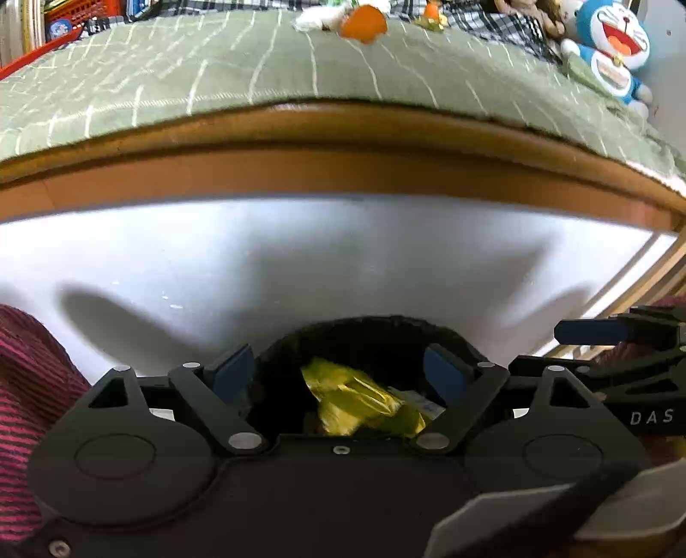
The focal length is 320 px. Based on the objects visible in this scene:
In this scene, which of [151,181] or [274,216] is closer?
[151,181]

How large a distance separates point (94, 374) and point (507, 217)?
0.704 metres

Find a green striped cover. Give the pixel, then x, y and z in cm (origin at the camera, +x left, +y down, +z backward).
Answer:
(214, 72), at (6.7, -10.5, -13.7)

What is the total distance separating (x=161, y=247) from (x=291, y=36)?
213mm

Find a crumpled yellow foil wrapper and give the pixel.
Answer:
(360, 399)

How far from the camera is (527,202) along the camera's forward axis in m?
0.217

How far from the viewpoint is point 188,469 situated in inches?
1.83

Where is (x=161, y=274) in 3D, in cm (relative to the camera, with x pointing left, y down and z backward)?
(17.0, 0.3, -27.1)

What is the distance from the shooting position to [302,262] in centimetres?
28.3

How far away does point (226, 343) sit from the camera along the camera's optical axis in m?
0.388

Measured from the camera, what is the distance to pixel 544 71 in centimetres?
34.0

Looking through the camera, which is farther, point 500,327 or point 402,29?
point 500,327

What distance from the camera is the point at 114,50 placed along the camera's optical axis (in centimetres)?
21.3

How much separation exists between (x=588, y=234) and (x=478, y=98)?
0.877 ft

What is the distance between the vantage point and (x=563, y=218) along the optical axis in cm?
27.4

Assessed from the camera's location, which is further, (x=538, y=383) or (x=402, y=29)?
(x=402, y=29)

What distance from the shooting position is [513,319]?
0.435 meters

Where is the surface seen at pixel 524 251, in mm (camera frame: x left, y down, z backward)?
(-199, -21, -308)

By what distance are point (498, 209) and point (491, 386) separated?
0.216 m

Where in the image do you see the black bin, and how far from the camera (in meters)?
(365,332), 0.366 meters
